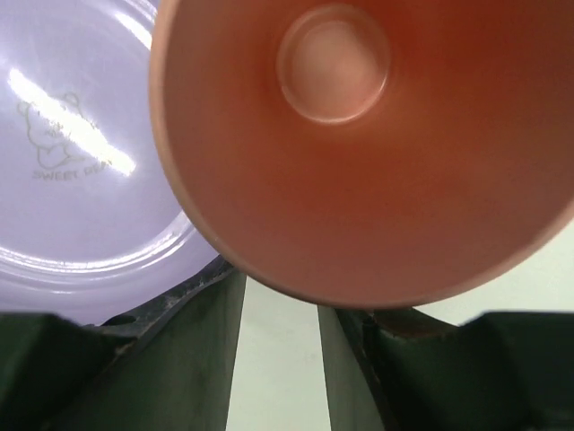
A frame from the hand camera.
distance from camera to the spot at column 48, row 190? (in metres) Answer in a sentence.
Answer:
The spot at column 48, row 190 is at a depth of 0.178 metres.
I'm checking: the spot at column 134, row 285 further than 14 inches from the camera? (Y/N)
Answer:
N
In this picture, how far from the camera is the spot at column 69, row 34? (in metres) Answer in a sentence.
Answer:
The spot at column 69, row 34 lies at roughly 0.154 metres from the camera.
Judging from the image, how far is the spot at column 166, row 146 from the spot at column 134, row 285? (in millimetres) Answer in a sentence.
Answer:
Measured point to point, the spot at column 166, row 146 and the spot at column 134, row 285 are 162 millimetres apart.
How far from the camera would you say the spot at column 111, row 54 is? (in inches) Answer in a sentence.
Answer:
The camera is separated from the spot at column 111, row 54 by 6.3 inches.
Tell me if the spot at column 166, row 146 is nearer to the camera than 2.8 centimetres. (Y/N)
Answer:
N
